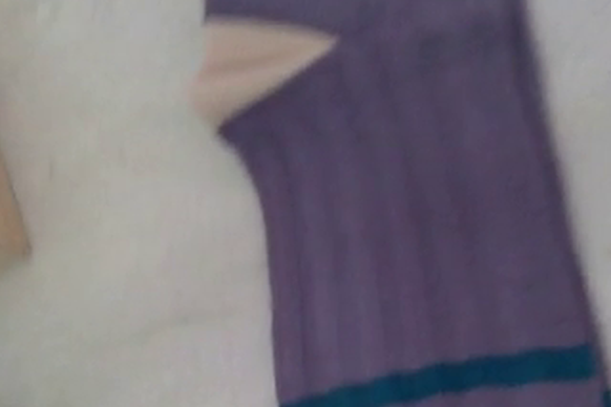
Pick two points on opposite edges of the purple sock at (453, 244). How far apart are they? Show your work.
Actual span ≈ 9.1 cm
Edge pixels: (272, 286), (568, 218)
Span in the image = √((568 − 272)² + (286 − 218)²) = 304 px
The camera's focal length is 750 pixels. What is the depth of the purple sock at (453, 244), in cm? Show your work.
Distance from the camera = focal length × actual span ÷ span in the image = 750 × 9.1 ÷ 304 = 22.5 cm
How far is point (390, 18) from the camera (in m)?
0.222
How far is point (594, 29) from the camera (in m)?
0.220
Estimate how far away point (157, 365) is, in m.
0.256
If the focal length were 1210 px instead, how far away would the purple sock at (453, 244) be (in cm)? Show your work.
Distance from the camera = focal length × actual span ÷ span in the image = 1210 × 9.1 ÷ 304 = 36.2 cm
